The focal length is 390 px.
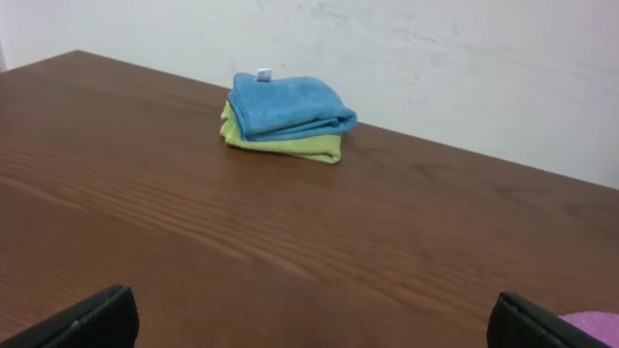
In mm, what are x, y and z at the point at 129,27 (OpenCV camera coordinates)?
(-322, -262, 684)

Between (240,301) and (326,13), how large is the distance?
0.466m

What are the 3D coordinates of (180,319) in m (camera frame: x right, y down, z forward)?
(-0.093, 0.105, 0.277)

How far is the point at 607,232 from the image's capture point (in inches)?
18.73

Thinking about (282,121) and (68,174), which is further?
(282,121)

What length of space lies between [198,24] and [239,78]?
0.202 metres

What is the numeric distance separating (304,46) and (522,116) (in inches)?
14.31

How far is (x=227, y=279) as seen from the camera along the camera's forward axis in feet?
1.030

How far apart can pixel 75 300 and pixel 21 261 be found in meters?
0.062

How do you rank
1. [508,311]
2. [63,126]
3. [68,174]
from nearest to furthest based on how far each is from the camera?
[508,311] < [68,174] < [63,126]

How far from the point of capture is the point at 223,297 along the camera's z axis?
29.9 cm

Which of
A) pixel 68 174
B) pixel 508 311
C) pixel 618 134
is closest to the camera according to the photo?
pixel 508 311

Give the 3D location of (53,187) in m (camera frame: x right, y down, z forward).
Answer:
(-0.248, 0.013, 0.371)

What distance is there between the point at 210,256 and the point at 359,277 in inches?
5.18

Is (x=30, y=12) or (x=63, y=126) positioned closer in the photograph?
(x=63, y=126)

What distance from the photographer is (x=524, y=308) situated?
8.2cm

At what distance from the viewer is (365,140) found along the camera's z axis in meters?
0.578

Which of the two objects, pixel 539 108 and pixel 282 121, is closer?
pixel 282 121

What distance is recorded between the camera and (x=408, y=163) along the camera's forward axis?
1.757 feet

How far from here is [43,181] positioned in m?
0.375

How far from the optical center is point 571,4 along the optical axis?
518 millimetres

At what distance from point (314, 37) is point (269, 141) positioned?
0.232 metres

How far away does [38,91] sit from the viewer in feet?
1.745
